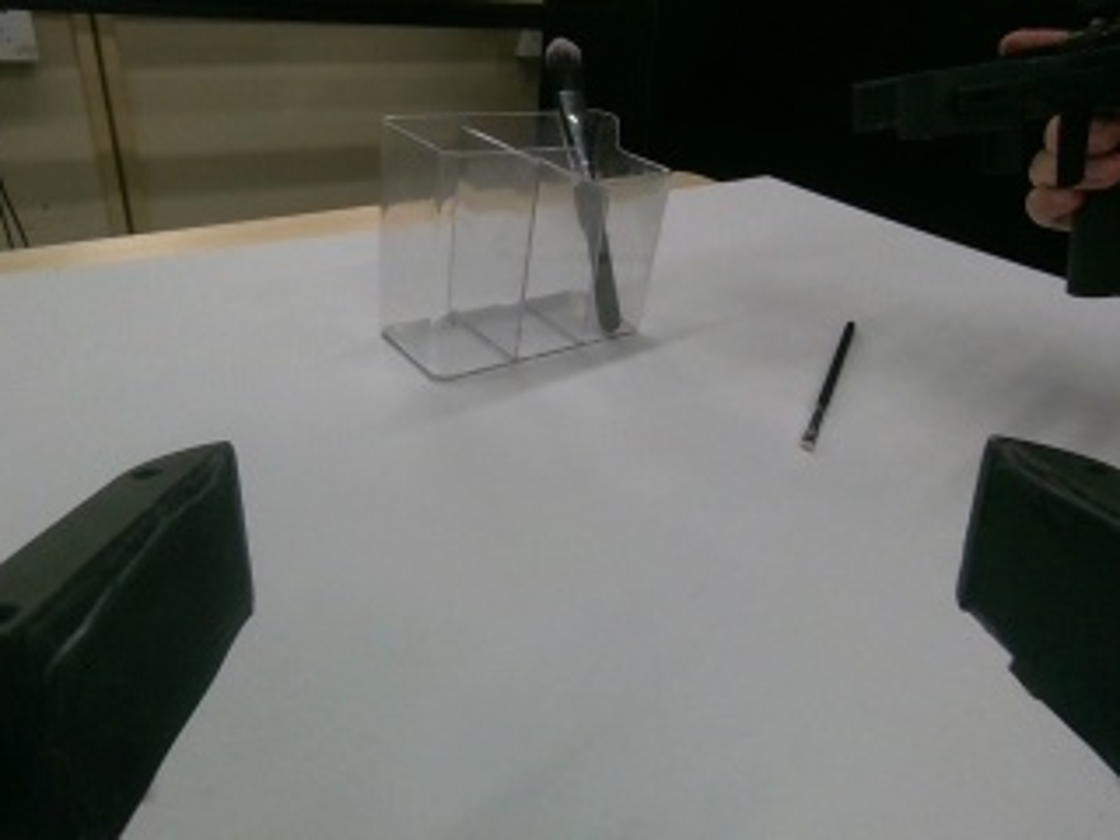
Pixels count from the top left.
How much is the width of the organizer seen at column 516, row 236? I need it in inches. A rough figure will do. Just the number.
5
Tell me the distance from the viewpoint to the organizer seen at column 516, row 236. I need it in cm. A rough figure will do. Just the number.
32
